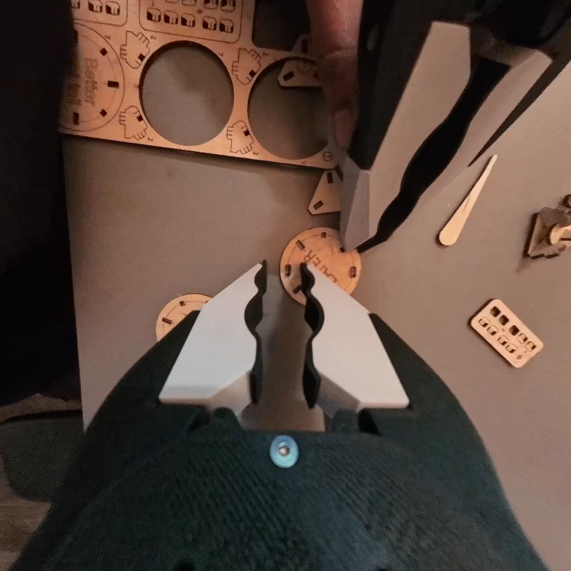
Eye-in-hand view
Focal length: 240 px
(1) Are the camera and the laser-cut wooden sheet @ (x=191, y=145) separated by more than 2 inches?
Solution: yep
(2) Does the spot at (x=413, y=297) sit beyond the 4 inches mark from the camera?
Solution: yep
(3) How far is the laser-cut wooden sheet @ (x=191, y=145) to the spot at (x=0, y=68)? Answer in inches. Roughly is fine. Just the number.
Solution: 3
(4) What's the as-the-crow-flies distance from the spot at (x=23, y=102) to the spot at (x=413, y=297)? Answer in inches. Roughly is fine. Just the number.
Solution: 9
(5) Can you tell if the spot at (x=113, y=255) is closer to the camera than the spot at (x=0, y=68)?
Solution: nope
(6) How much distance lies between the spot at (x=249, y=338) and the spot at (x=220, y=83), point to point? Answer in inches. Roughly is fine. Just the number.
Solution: 6
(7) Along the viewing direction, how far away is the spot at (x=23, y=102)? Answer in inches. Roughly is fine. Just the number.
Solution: 4
